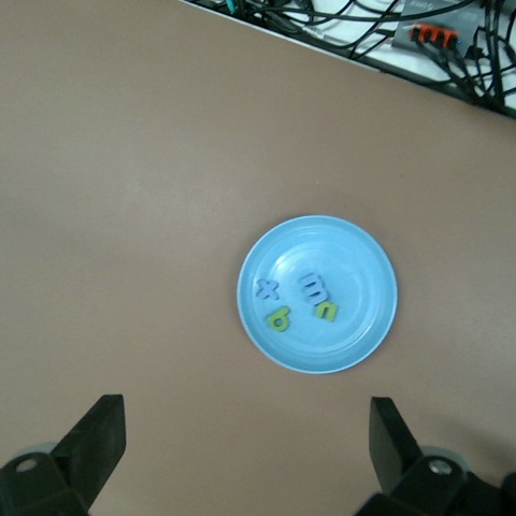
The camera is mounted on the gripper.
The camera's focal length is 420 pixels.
From the wrist camera view, how far is the blue plate at (317, 294) from the fingertips? Answer in inches. Answer: Estimated at 15.2 in.
